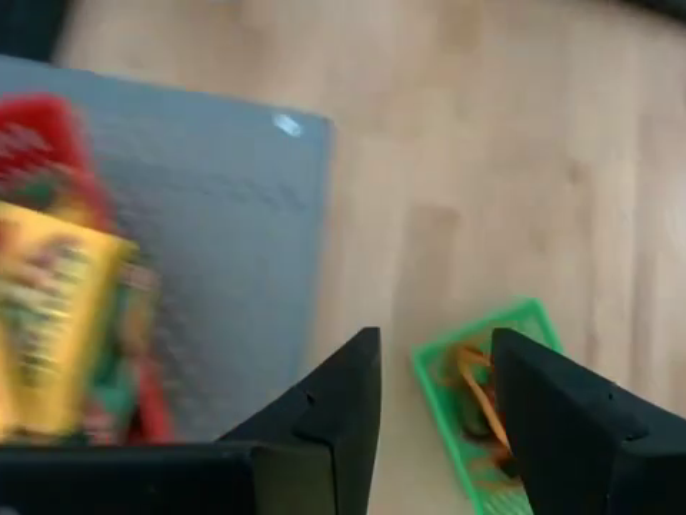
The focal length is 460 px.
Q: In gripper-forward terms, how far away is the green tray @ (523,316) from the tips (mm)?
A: Approx. 276 millimeters.
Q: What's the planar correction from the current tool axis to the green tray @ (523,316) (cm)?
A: The sideways and vertical offset from the gripper's axis to the green tray @ (523,316) is 10.3 centimeters to the right and 13.2 centimeters down.
